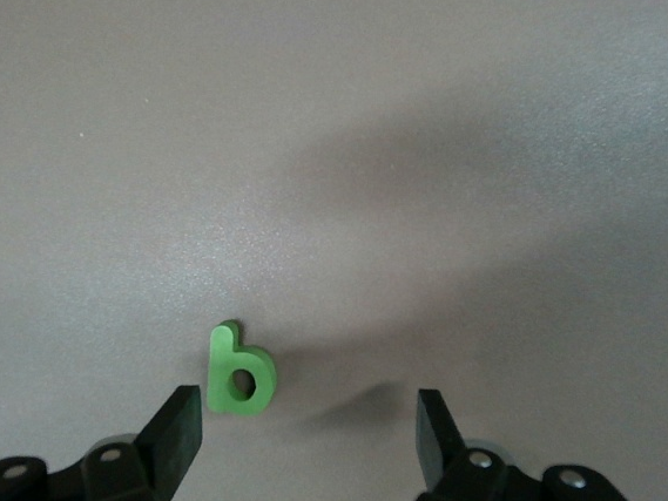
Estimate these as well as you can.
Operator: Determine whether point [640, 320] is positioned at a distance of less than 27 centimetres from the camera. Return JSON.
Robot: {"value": true}
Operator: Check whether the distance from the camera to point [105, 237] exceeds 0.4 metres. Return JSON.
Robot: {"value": false}
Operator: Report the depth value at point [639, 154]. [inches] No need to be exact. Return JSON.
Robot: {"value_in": 6}
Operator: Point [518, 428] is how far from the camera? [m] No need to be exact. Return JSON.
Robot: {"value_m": 0.17}
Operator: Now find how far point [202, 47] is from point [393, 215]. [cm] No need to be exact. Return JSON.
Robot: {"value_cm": 9}
